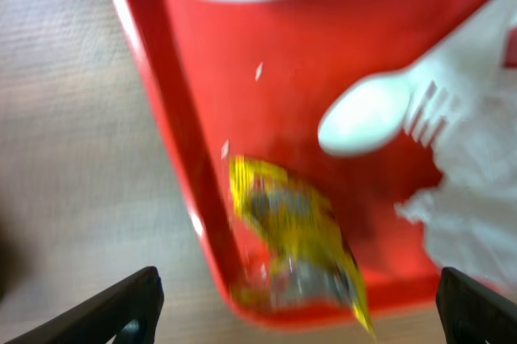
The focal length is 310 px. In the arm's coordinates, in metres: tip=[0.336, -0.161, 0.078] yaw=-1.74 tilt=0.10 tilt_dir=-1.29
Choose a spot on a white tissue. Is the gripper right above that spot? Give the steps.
White tissue: pixel (508, 151)
Going straight down, the gripper lands at: (288, 183)
Gap right in the picture ≈ 0.098 m
Gap up in the picture ≈ 0.023 m
Picture right, in the arm's axes = (cos(yaw), sin(yaw)) = (cos(-1.74), sin(-1.74)) = (-0.168, -0.986)
Picture up, in the arm's axes = (-sin(yaw), cos(yaw)) = (0.986, -0.168)
Move = gap right · picture right + gap up · picture up = 0.098 · (-0.168, -0.986) + 0.023 · (0.986, -0.168) = (0.006, -0.100) m
Goal = tip + move = (0.336, -0.161) + (0.006, -0.100) = (0.342, -0.261) m
Distance to move = √(0.006² + (-0.100)²) = 0.100 m
Lined up (within 0.02 m)? 0.100 ≥ 0.02, so no
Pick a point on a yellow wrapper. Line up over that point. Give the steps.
Yellow wrapper: pixel (300, 235)
Going straight down, the gripper lands at: (288, 183)
Gap right in the picture ≈ 0.005 m
Gap up in the picture ≈ -0.015 m
Picture right, in the arm's axes = (cos(yaw), sin(yaw)) = (cos(-1.74), sin(-1.74)) = (-0.168, -0.986)
Picture up, in the arm's axes = (-sin(yaw), cos(yaw)) = (0.986, -0.168)
Move = gap right · picture right + gap up · picture up = 0.005 · (-0.168, -0.986) + (-0.015) · (0.986, -0.168) = (-0.016, -0.002) m
Goal = tip + move = (0.336, -0.161) + (-0.016, -0.002) = (0.320, -0.163) m
Distance to move = √((-0.016)² + (-0.002)²) = 0.016 m
Lined up to begin with (within 0.02 m)? 0.016 < 0.02, so yes
